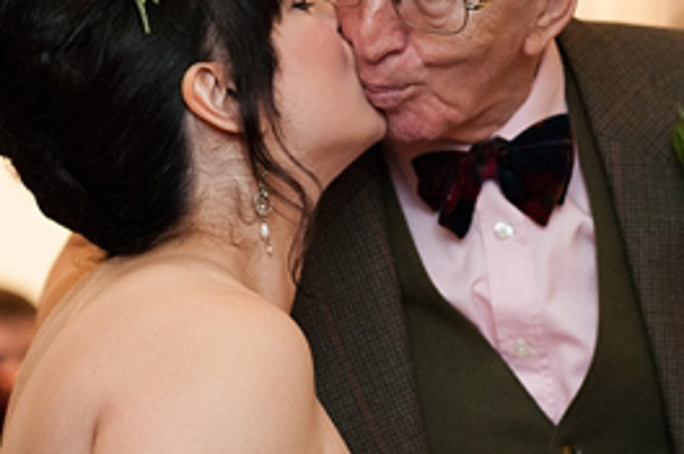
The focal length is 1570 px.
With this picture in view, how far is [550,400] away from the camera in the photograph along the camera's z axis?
2413 mm

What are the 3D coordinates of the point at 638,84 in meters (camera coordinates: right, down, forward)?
(0.49, -0.24, 2.60)

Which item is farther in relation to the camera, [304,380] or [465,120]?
[465,120]

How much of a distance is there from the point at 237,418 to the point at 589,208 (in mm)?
1031

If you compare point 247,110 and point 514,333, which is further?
point 514,333

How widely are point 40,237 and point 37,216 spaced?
8cm

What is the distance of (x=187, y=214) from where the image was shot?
1977 millimetres

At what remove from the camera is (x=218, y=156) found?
1.98 m

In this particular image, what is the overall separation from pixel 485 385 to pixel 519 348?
8 centimetres

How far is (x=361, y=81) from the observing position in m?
2.29

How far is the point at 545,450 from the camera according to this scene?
238 centimetres

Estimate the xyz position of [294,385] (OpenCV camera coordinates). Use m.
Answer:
(-0.05, 0.17, 1.73)

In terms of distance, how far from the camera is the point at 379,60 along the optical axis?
2.30 meters

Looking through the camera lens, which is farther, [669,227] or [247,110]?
[669,227]

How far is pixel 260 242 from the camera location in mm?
2015

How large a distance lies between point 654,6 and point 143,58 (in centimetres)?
383

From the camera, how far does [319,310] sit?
236cm

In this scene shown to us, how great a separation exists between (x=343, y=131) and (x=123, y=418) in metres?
0.58

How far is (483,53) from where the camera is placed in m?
2.36

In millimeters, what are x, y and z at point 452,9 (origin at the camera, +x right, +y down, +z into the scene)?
(163, -322, 2315)

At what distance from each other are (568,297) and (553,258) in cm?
7
